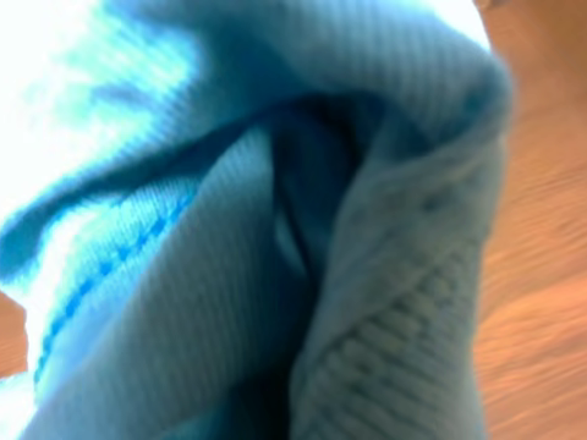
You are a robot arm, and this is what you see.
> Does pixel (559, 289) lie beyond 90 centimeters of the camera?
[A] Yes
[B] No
[B] No
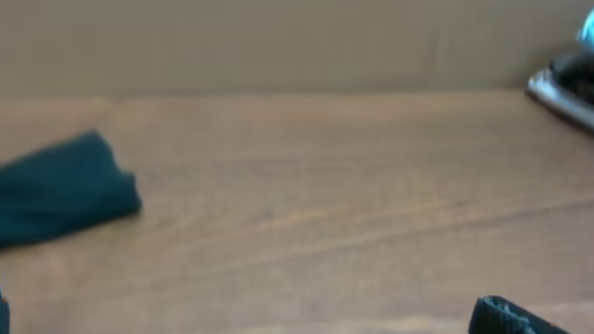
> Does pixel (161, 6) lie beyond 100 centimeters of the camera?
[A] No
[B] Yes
[A] No
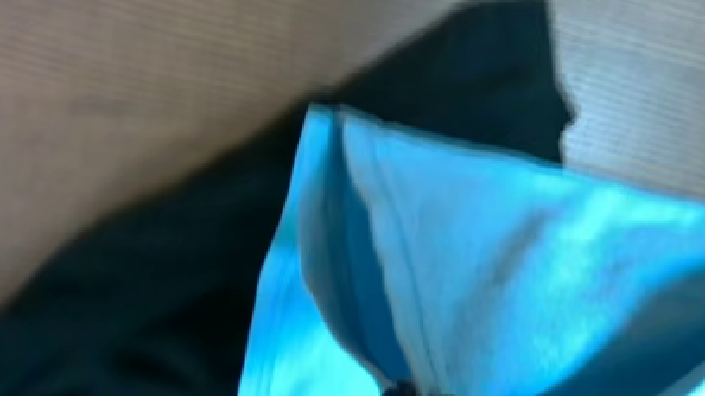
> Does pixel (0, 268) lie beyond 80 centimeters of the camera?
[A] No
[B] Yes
[A] No
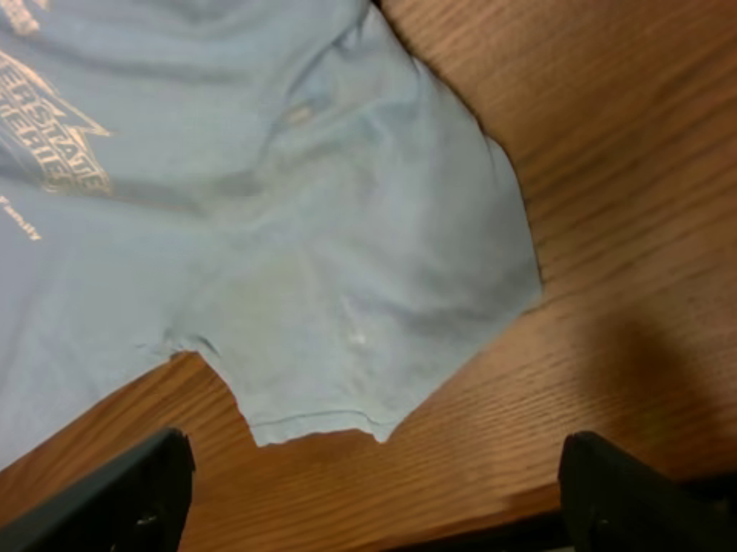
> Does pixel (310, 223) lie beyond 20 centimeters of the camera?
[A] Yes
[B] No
[A] Yes
